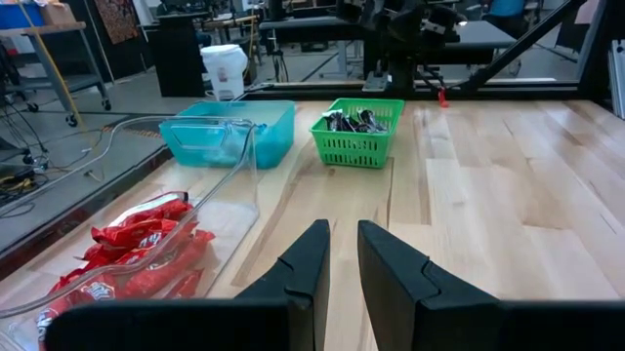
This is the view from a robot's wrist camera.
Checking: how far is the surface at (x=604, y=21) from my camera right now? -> About 55.5 cm from the camera.
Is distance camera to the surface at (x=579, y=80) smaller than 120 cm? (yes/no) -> Yes
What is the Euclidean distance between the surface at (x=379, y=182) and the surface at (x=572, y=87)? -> ~52.2 cm
